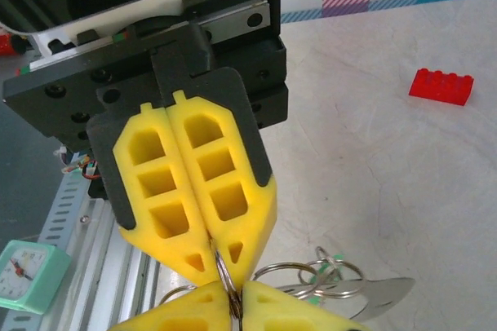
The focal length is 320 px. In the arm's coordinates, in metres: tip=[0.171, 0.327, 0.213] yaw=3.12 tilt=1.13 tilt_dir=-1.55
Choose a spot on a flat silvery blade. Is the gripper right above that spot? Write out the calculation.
Flat silvery blade: pixel (383, 294)
Going straight down, the gripper lands: below the image
Gap right in the image ≈ 0.104 m
Gap up in the image ≈ 0.059 m
Image right, in the arm's axes = (cos(yaw), sin(yaw)) = (cos(3.12), sin(3.12)) = (-1.000, 0.022)
Image up, in the arm's axes = (-sin(yaw), cos(yaw)) = (-0.022, -1.000)
Move = gap right * image right + gap up * image up = 0.104 * (-1.000, 0.022) + 0.059 * (-0.022, -1.000) = (-0.105, -0.057) m
Goal = tip + move = (0.171, 0.327) + (-0.105, -0.057) = (0.066, 0.270) m
Length of the move = sqrt((-0.105)^2 + (-0.057)^2) = 0.119 m
Lined up (within 0.02 m)? 0.119 >= 0.02, so no
